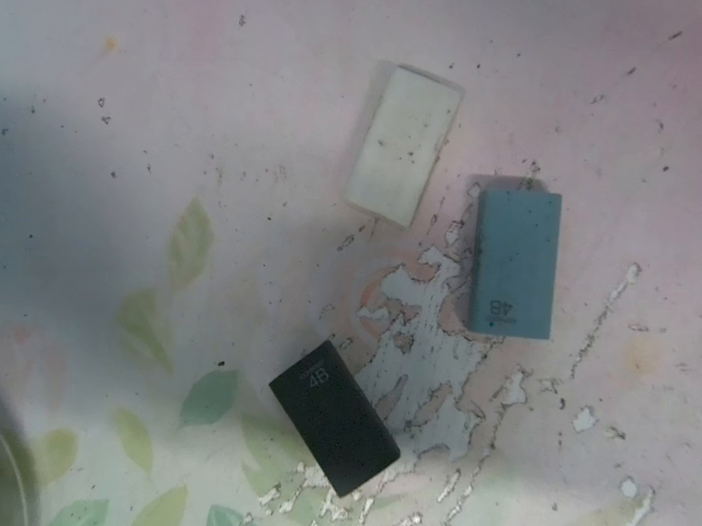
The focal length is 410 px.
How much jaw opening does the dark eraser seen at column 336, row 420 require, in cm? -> It's about 2.5 cm across.
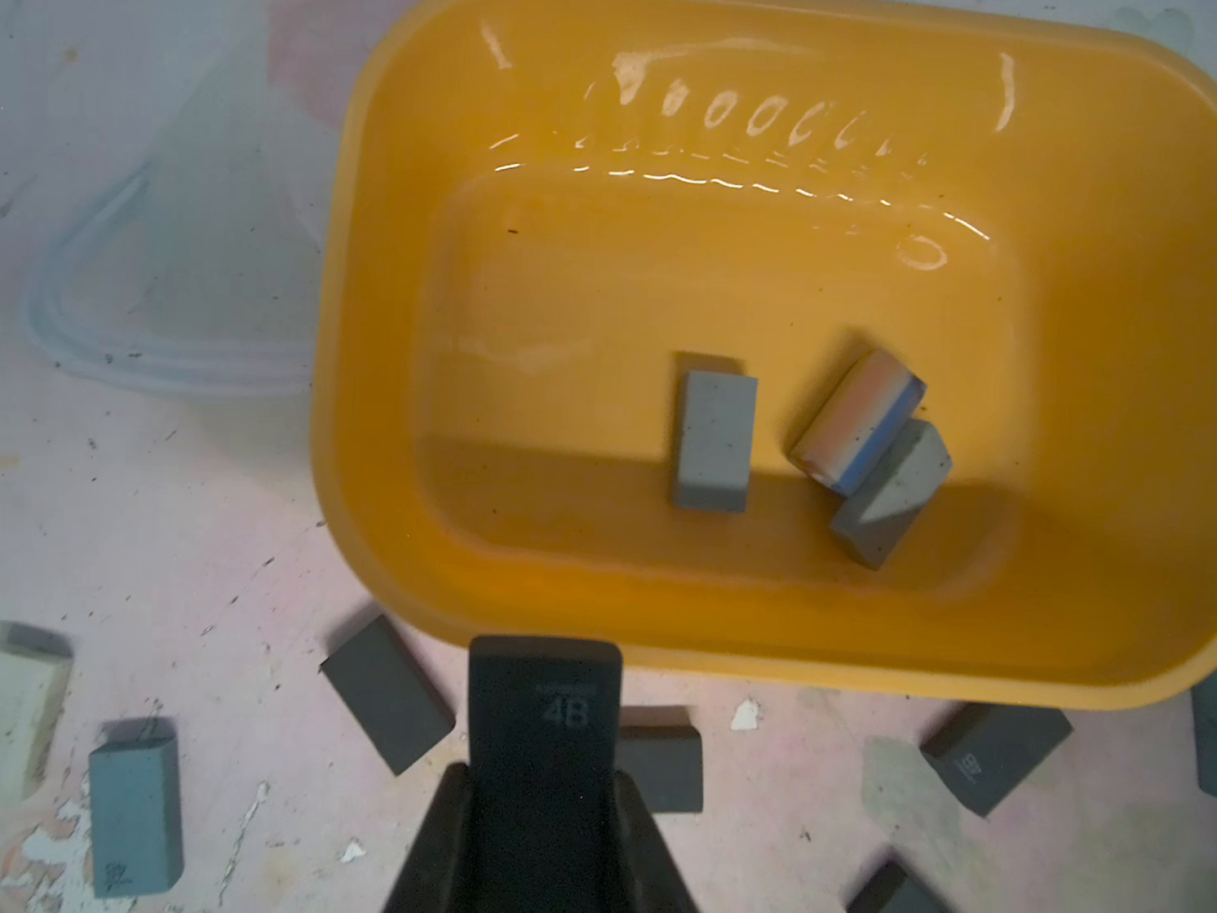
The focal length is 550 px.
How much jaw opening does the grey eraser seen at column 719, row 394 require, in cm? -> It's about 2.5 cm across.
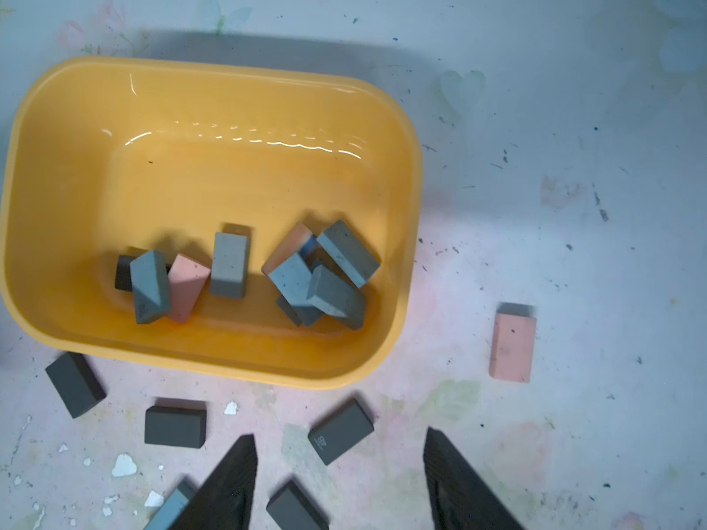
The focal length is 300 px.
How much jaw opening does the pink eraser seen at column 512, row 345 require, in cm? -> It's about 2.9 cm across.
